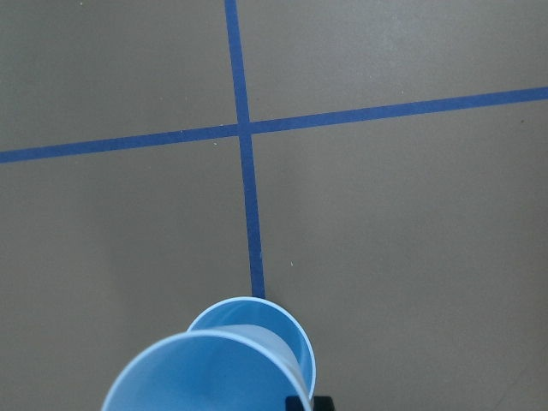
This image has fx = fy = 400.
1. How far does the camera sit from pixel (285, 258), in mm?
309 millimetres
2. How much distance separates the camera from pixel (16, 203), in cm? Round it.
33 centimetres
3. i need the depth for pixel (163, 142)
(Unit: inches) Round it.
13 inches
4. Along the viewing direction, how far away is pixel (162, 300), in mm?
311 millimetres
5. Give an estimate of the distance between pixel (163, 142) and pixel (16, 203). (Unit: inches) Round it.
5 inches
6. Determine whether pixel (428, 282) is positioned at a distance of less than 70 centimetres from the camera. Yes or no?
Yes
